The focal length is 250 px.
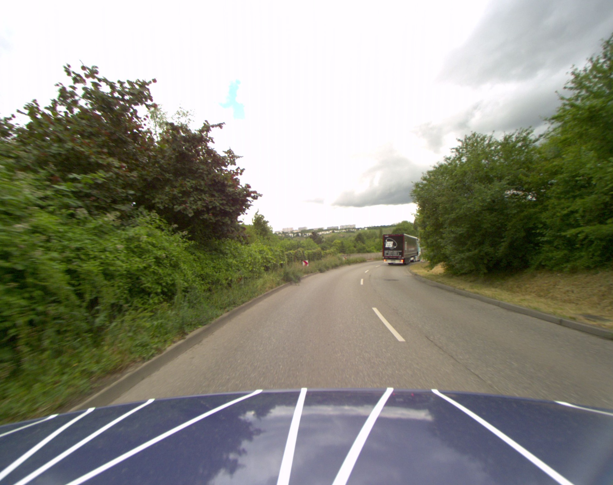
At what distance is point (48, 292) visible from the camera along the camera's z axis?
2.74 m

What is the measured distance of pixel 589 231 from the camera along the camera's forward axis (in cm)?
722

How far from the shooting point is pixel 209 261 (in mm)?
7784

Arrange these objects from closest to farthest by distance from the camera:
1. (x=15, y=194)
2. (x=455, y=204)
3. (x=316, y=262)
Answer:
(x=15, y=194)
(x=455, y=204)
(x=316, y=262)

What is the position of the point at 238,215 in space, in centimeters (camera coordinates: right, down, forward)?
(-201, -78, 755)

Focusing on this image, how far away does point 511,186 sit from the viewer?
1048 centimetres

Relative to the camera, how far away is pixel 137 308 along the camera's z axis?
16.2ft

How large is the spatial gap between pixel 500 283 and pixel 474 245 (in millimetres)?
1911

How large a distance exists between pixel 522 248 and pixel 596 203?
4405 millimetres

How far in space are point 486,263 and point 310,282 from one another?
905 cm

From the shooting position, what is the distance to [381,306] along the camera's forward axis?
813 cm

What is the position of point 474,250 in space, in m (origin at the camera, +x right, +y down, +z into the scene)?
(7.00, 0.38, 10.63)

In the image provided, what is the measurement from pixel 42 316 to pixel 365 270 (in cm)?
2363

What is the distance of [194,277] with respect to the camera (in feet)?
21.8

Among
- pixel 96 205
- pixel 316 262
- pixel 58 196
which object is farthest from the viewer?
pixel 316 262

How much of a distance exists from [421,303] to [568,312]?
11.6ft

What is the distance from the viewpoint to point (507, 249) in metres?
9.29

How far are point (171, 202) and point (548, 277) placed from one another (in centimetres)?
1199

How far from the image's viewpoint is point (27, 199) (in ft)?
12.2

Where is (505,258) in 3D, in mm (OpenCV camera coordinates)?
(7262, 621, 9340)

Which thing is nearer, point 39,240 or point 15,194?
point 39,240

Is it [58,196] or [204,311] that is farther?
[204,311]

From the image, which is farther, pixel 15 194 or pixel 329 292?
pixel 329 292
